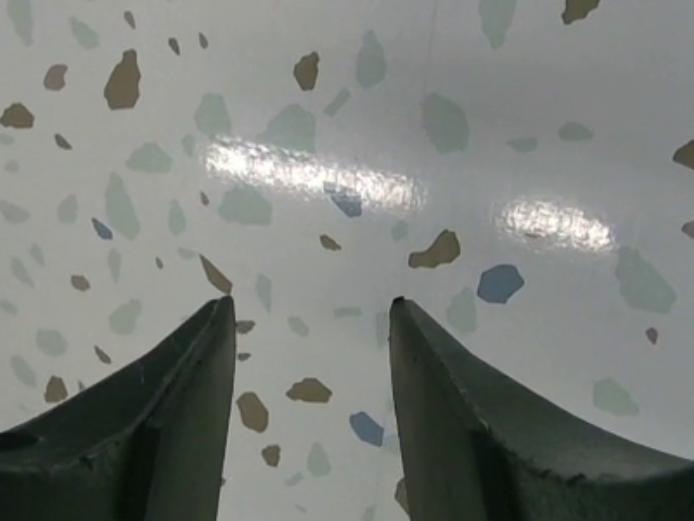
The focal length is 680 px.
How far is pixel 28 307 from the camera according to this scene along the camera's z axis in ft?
1.011

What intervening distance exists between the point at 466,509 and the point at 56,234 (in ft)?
0.825

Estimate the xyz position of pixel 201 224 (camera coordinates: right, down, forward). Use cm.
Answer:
(-5.4, -1.4, 25.2)

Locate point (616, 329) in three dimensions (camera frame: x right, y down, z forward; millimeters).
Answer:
(81, 21, 209)

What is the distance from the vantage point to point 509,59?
18.9 centimetres

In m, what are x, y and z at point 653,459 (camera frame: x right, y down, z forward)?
(0.018, 0.012, 0.041)

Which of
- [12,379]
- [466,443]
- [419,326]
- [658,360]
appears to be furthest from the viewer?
[12,379]

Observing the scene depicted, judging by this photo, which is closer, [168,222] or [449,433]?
[449,433]

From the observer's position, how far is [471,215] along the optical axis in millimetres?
212

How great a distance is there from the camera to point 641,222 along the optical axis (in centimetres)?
19.4

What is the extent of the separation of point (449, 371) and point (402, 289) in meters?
0.133

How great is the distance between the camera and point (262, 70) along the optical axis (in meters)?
0.218

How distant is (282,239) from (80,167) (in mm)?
90

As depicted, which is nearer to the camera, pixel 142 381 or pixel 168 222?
pixel 142 381

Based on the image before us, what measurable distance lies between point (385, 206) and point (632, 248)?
7.5cm

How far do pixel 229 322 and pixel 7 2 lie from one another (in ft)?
0.606

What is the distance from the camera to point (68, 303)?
29.7 centimetres

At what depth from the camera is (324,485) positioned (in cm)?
28.1

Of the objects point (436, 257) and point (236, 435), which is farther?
point (236, 435)

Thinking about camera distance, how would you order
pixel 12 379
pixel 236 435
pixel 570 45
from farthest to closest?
1. pixel 12 379
2. pixel 236 435
3. pixel 570 45

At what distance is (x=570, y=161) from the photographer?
19.5 centimetres

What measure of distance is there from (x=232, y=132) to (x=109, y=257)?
3.34 inches

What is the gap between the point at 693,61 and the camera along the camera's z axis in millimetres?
173
